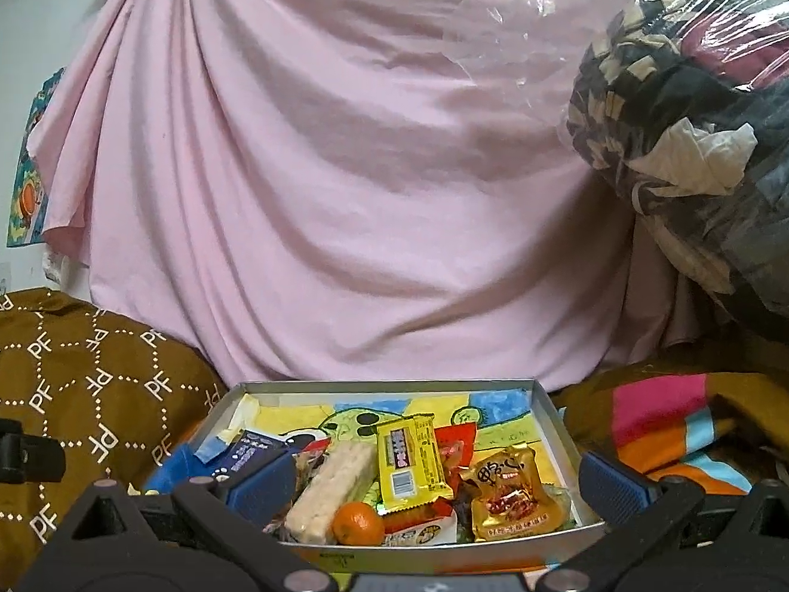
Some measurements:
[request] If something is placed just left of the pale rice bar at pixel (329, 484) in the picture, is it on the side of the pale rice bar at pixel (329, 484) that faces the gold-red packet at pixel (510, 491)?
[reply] no
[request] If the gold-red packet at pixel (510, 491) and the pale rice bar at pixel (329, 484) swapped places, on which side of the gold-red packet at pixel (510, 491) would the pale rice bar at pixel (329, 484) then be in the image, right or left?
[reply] right
